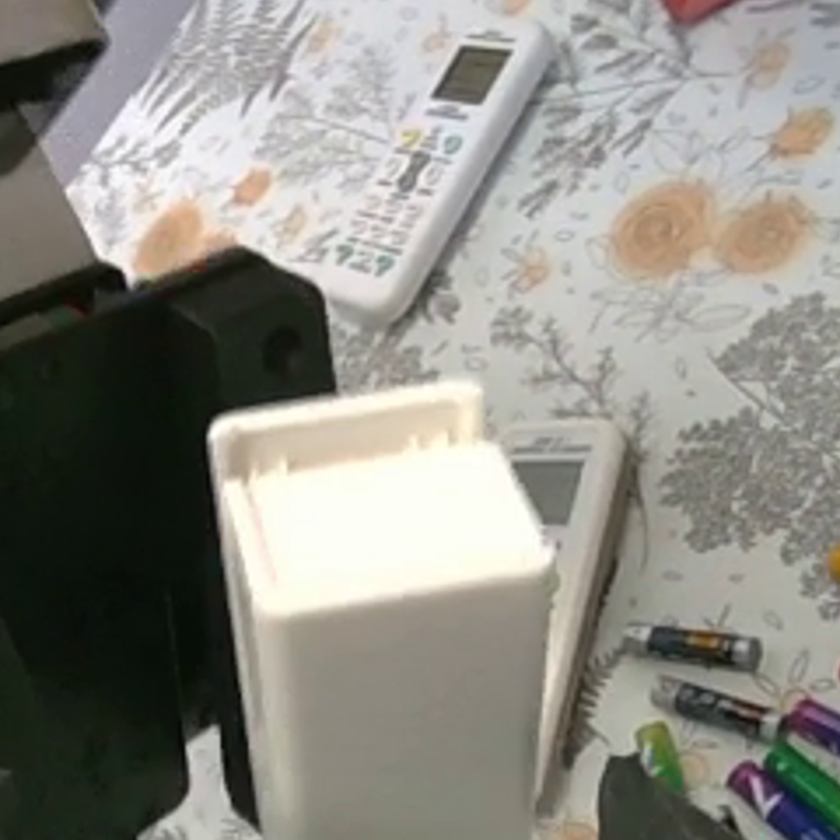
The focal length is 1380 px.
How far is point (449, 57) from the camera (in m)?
0.558
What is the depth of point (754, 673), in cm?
40.4
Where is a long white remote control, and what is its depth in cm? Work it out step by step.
Location: (376, 260)
Endpoints: (344, 310), (526, 23)
Size in the image = √((526 − 344)² + (310 − 23)²) = 340 px
Real size ≈ 13.2 cm
Distance = focal length × real size ÷ size in the image = 1380 × 13.2 ÷ 340 = 53.6 cm
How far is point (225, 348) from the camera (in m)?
0.192
